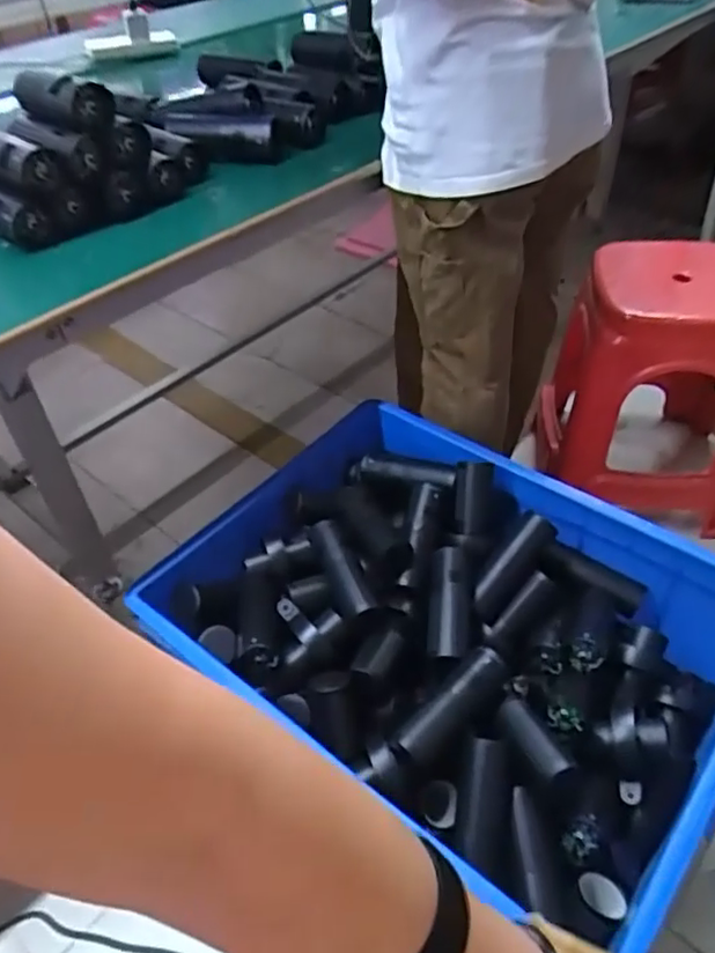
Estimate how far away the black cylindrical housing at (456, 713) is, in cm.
81.6
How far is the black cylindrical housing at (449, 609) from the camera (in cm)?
92.0
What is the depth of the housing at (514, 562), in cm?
99.0
